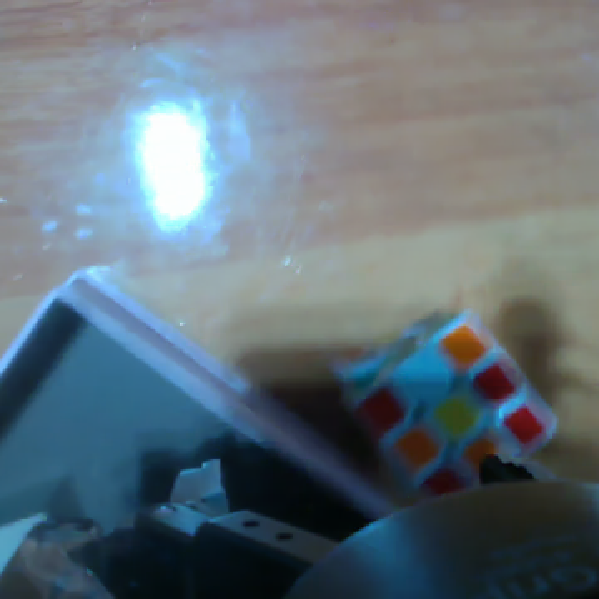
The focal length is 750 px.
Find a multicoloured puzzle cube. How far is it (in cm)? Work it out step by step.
Position in the image: (445, 401)
Endpoints: (378, 441), (515, 365)
Size in pixels = sqrt((515 - 378)**2 + (441 - 365)**2) = 157 px
Real size ~ 5.7 cm
Depth = focal length * real size / size in pixels = 750 * 5.7 / 157 = 27.2 cm
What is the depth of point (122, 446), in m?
0.328
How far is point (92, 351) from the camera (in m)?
0.324
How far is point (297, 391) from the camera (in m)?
0.331
